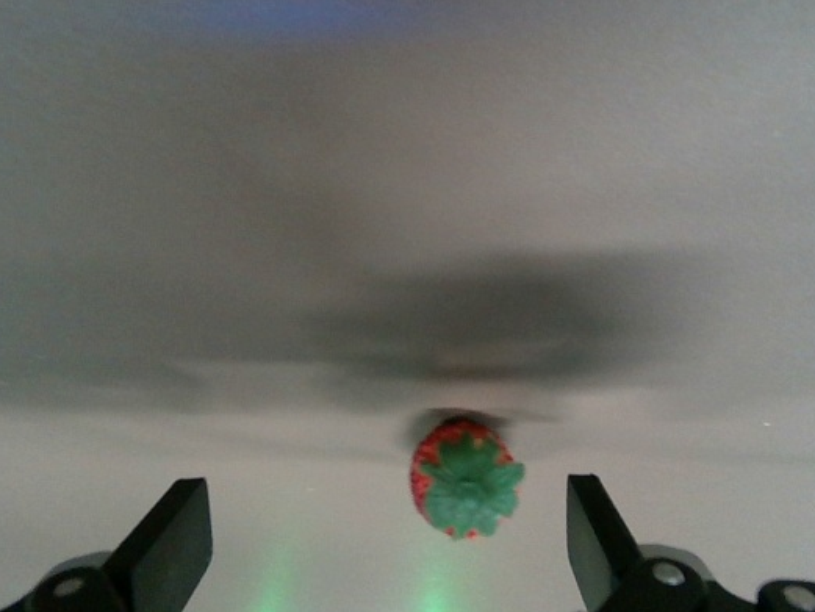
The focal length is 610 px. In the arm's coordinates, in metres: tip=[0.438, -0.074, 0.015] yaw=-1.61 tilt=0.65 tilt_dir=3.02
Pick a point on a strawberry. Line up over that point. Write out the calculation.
Strawberry: pixel (465, 476)
Going straight down, the gripper lands at: (396, 419)
Offset right in the image: about 0.021 m
Offset up in the image: about 0.003 m
Image right, in the arm's axes = (cos(yaw), sin(yaw)) = (cos(-1.61), sin(-1.61)) = (-0.039, -0.999)
Image up, in the arm's axes = (-sin(yaw), cos(yaw)) = (0.999, -0.039)
Move = offset right * image right + offset up * image up = 0.021 * (-0.039, -0.999) + 0.003 * (0.999, -0.039) = (0.002, -0.021) m
Target = tip + move = (0.438, -0.074) + (0.002, -0.021) = (0.440, -0.095) m
Length of the move = sqrt(0.002^2 + (-0.021)^2) = 0.021 m
Lined up before moving (within 0.02 m)? 0.021 >= 0.02, so no
